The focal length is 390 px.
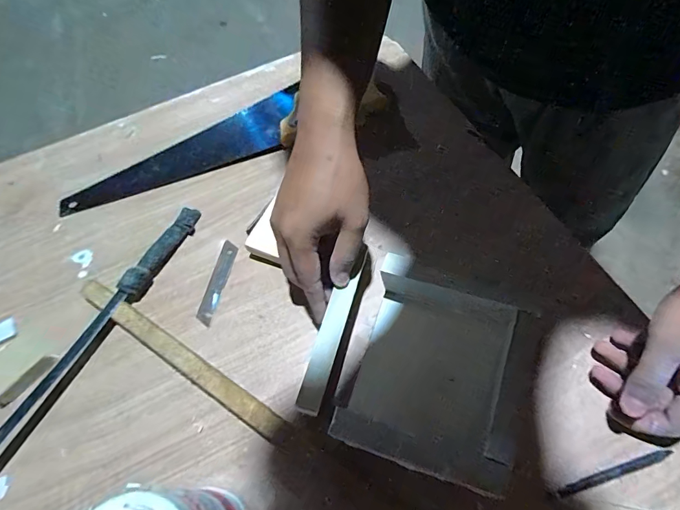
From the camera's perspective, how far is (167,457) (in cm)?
34.8

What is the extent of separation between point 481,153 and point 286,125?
10.68 inches

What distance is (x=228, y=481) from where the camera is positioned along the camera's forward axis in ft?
1.072

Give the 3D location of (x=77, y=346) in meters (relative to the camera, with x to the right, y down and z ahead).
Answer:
(-0.236, 0.084, 0.398)

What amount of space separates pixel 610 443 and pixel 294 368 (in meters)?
0.271

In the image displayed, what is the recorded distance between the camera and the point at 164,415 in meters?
0.366

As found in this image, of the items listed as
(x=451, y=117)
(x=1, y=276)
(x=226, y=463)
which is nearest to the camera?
(x=226, y=463)

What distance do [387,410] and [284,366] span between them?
0.334ft

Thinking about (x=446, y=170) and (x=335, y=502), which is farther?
(x=446, y=170)

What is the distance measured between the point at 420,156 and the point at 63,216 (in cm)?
44.9

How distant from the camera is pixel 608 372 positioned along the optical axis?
11.89 inches

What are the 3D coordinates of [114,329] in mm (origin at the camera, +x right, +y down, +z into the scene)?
(-211, 72, 410)

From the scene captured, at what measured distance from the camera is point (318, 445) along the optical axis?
1.093ft

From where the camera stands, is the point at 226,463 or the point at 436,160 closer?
the point at 226,463

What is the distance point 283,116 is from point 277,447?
0.376 m

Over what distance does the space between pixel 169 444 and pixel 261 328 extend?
119 millimetres

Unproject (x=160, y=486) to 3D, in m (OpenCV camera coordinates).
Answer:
(-0.141, 0.187, 0.338)

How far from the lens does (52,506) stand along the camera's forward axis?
344 mm

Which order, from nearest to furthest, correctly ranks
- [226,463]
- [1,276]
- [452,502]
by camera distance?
1. [452,502]
2. [226,463]
3. [1,276]

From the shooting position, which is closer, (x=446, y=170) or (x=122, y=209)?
(x=122, y=209)

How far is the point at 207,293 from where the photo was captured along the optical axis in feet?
1.371

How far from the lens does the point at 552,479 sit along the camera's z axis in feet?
0.921

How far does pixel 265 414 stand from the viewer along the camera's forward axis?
1.097 ft
